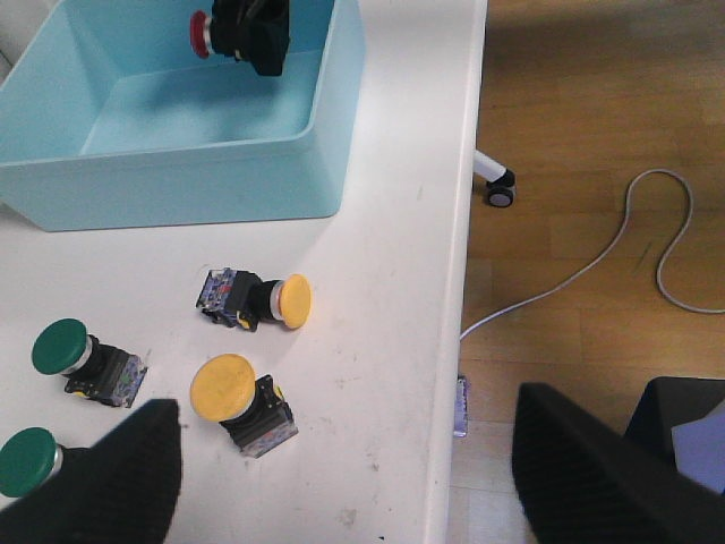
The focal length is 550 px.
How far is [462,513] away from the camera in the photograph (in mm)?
1009

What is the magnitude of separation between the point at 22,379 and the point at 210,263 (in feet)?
0.538

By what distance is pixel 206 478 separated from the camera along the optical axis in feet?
1.144

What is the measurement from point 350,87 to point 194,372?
26.0 cm

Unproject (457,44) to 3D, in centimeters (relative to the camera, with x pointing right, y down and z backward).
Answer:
(8.8, -19.0, -52.3)

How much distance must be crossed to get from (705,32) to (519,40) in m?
0.471

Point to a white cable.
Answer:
[624, 224]

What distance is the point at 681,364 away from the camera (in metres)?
1.020

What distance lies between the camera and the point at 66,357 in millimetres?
338

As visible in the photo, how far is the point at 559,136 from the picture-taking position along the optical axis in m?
1.394

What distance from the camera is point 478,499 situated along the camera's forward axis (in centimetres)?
101.5

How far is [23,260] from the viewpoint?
1.647 feet

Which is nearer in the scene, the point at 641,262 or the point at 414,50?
the point at 414,50

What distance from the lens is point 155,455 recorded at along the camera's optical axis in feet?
0.294

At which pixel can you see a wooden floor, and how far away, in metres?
(600, 136), 1.362 metres

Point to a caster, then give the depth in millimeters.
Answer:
(499, 187), 1283 millimeters

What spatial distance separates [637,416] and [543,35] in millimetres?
1171

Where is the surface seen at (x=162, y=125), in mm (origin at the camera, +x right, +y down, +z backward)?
(-198, -120, -551)

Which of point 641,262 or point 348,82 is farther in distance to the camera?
point 641,262
